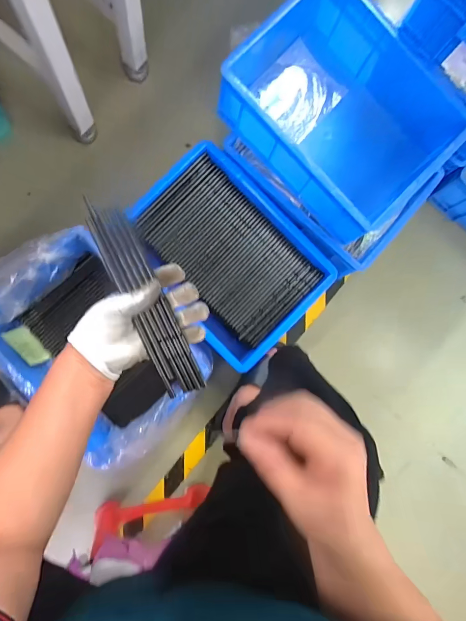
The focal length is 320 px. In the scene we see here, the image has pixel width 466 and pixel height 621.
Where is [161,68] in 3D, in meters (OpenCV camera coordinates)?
(-0.181, -0.575, 0.861)

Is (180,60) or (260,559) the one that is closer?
(260,559)

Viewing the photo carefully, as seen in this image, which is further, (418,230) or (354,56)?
(418,230)

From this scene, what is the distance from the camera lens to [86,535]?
0.623 m

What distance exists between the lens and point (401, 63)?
2.442 ft

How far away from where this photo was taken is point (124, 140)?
88.8cm

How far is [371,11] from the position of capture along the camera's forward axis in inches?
29.19

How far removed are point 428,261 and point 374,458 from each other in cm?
85.0

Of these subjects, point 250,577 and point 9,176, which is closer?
point 250,577

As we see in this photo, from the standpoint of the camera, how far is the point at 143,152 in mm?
929

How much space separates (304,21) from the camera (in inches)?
31.14

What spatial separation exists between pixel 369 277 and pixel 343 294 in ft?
0.319

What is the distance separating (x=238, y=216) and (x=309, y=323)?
0.312 meters

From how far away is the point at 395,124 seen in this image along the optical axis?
776 millimetres

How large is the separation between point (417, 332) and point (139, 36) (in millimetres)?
1034

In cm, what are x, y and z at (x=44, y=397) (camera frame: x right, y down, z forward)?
(-19.1, 8.9, 30.2)

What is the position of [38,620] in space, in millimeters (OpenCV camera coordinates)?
(-184, 294, 253)

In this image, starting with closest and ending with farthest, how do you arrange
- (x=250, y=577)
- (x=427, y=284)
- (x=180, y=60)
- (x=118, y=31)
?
1. (x=250, y=577)
2. (x=118, y=31)
3. (x=180, y=60)
4. (x=427, y=284)

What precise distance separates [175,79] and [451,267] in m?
0.883

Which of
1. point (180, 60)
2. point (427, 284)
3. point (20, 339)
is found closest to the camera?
point (20, 339)

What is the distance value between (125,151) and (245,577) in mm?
963

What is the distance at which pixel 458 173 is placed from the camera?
2.909ft

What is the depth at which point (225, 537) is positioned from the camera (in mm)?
347
